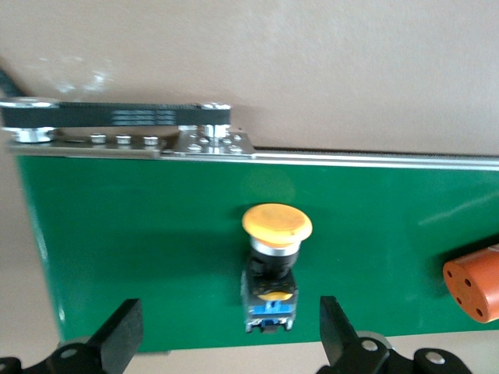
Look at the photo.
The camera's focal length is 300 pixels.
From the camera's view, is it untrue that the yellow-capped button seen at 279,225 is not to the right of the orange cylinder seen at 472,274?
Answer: no
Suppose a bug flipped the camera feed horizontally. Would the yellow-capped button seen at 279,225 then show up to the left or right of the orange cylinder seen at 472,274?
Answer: right
